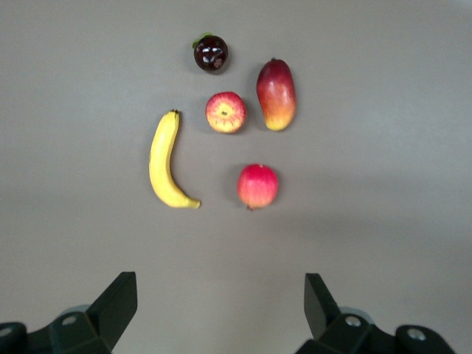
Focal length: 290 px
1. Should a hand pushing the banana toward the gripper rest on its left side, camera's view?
yes
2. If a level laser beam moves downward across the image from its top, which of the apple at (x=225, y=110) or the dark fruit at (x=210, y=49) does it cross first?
the dark fruit
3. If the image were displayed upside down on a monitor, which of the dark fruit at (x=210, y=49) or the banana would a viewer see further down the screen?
the dark fruit
